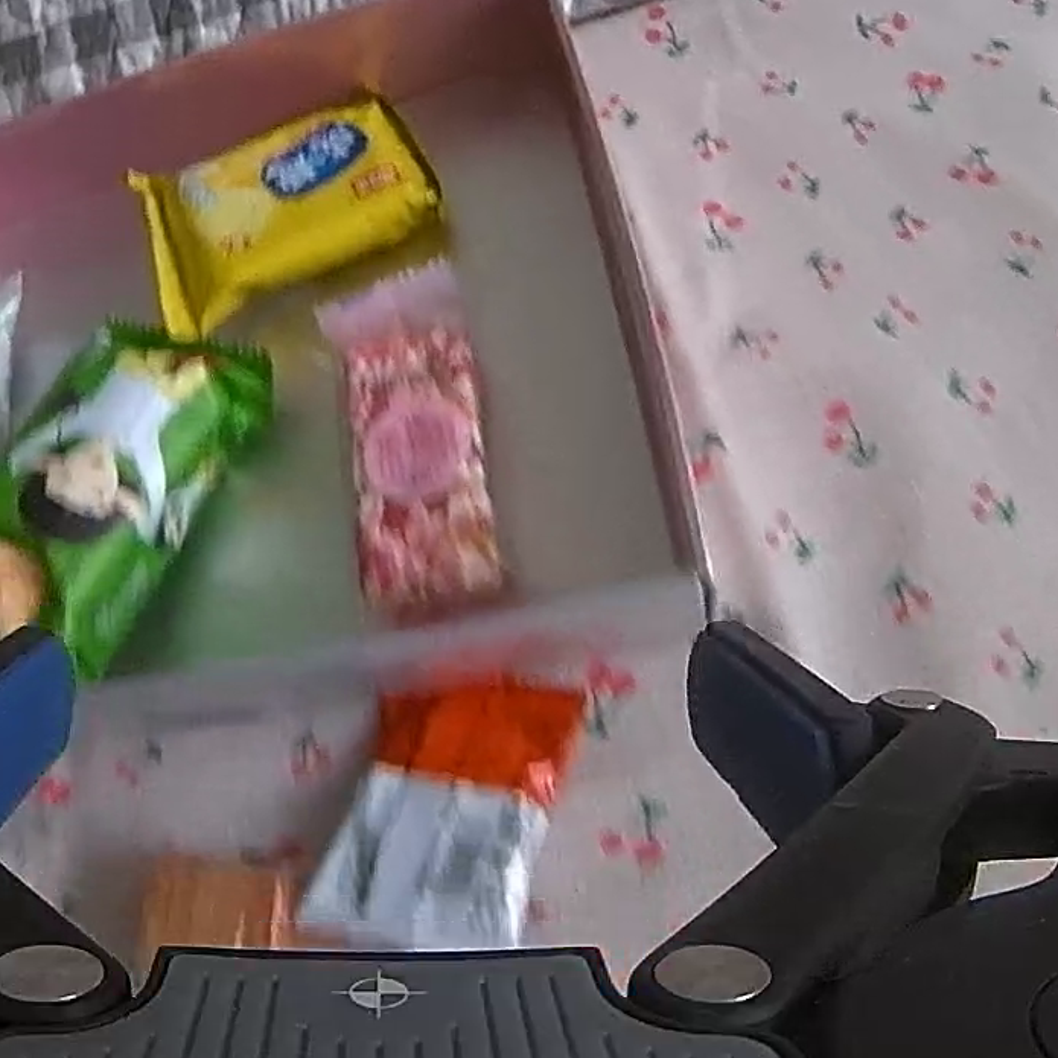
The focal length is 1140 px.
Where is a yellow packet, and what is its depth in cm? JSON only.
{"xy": [299, 207], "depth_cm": 32.0}
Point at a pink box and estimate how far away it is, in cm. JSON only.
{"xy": [215, 70], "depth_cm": 34.5}
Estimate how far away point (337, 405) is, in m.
0.31
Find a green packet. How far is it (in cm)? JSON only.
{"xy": [78, 489], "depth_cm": 26.5}
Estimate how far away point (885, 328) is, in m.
0.28
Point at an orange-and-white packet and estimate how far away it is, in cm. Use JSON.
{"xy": [458, 793], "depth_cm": 24.1}
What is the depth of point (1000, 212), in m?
0.29
